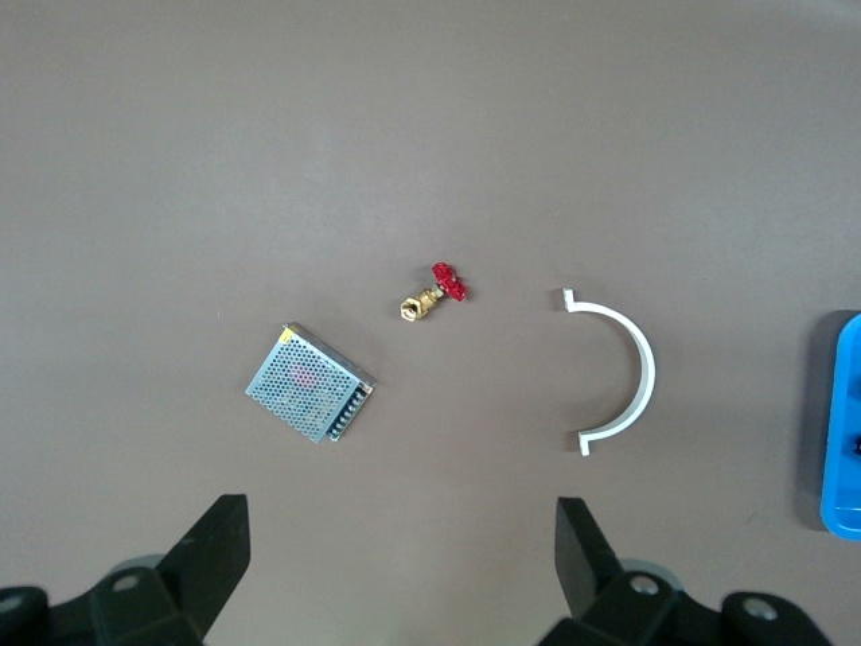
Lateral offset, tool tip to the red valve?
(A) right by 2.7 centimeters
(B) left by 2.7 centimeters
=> A
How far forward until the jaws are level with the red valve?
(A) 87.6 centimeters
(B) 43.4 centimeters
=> B
